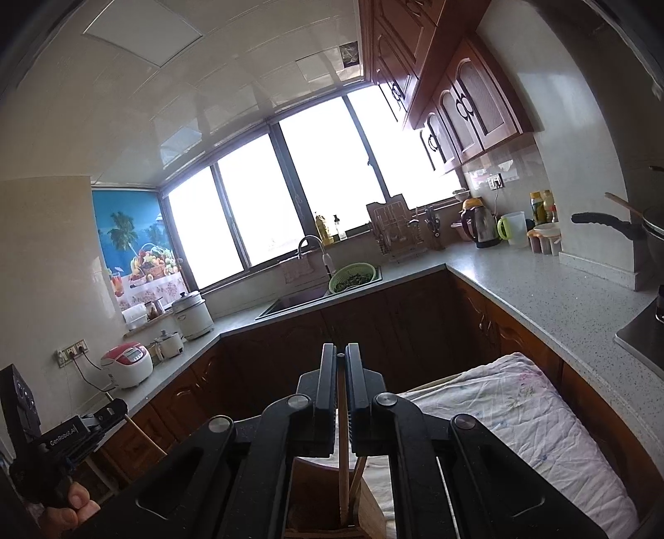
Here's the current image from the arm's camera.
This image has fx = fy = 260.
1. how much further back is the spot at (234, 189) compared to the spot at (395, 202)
0.39 meters
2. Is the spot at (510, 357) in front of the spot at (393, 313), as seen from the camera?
yes
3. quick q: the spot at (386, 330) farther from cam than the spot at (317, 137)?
no
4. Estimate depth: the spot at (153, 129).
1.13 meters
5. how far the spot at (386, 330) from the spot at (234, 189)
1.73 meters
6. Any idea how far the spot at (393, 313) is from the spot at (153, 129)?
1.93 meters
